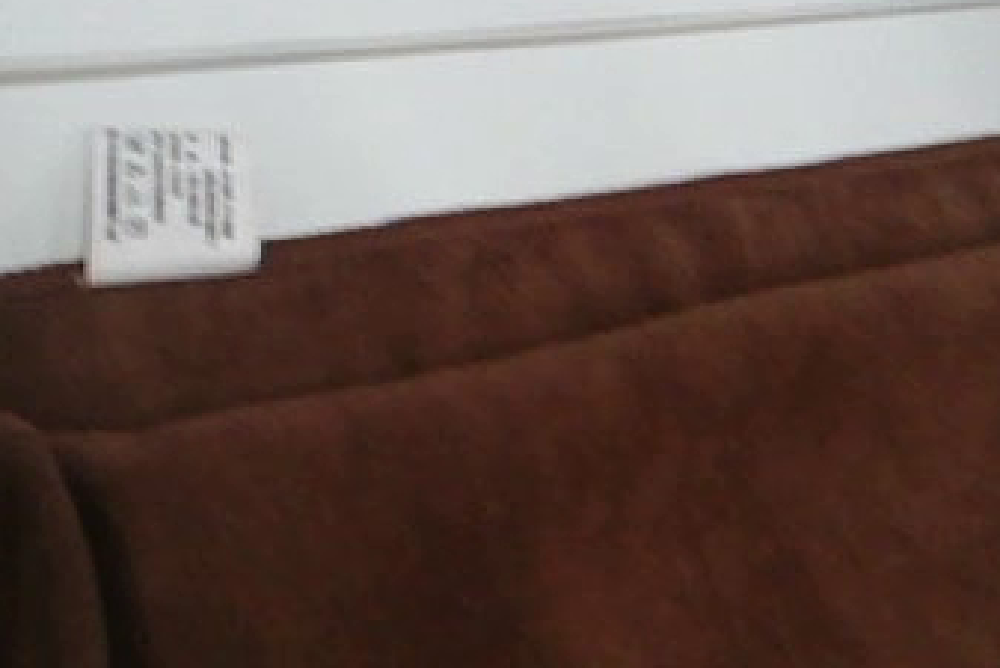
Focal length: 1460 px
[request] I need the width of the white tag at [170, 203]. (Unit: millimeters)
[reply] 26 millimeters.
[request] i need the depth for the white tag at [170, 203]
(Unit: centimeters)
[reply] 24.2 centimeters.
